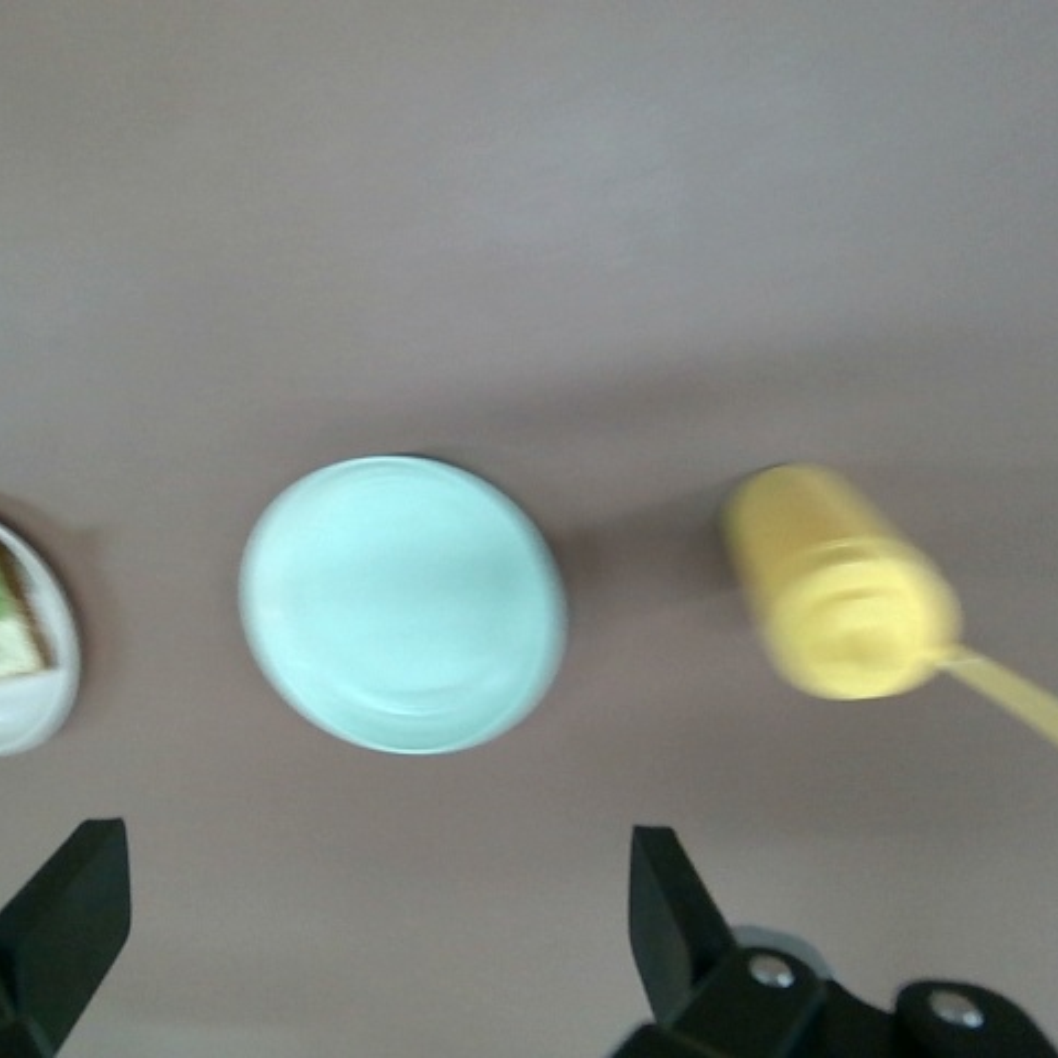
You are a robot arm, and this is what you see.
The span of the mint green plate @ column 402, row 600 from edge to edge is 205 millimeters.
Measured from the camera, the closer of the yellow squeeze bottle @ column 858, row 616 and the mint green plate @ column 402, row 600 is the yellow squeeze bottle.
